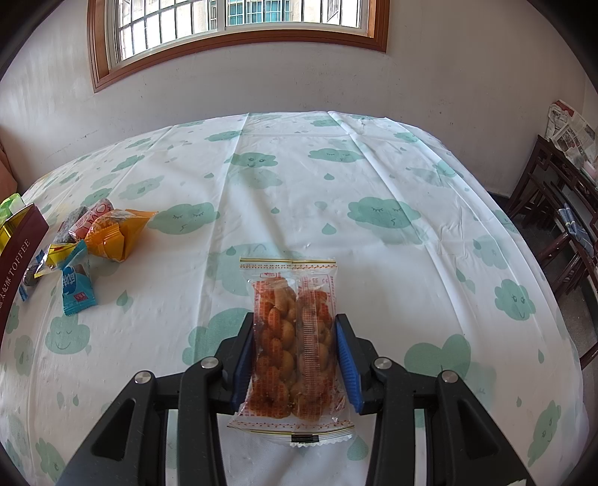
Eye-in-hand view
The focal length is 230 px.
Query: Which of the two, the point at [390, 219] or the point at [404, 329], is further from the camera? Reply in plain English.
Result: Given the point at [390, 219] and the point at [404, 329], the farther one from the lens is the point at [390, 219].
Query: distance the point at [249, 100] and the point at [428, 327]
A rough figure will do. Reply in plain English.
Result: From the point at [249, 100] to the point at [428, 327] it is 113cm.
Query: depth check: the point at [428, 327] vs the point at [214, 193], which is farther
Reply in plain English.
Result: Of the pair the point at [428, 327] and the point at [214, 193], the one farther out is the point at [214, 193].
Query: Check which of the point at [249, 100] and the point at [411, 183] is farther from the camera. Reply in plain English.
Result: Comparing the point at [411, 183] and the point at [249, 100], the more distant object is the point at [249, 100].
